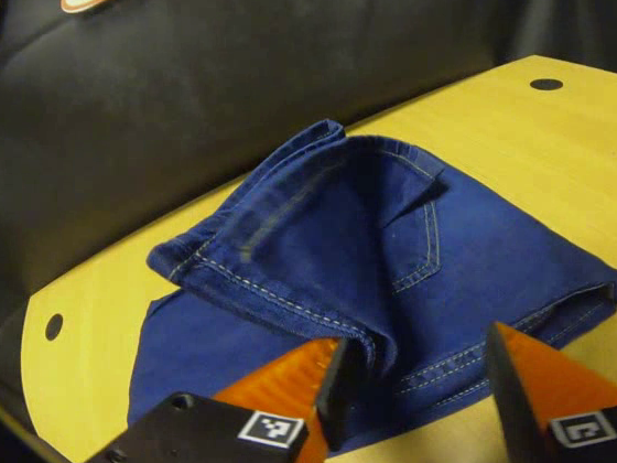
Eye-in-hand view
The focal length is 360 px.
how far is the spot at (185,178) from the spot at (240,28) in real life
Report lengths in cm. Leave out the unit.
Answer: 22.6
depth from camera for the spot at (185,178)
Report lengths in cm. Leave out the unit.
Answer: 45.9
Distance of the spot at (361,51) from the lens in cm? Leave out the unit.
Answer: 40.5
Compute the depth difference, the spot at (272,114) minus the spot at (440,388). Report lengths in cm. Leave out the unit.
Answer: 27.2
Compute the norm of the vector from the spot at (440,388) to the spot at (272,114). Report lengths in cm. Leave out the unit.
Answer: 39.5
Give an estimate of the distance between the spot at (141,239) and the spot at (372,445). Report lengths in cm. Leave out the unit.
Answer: 42.3
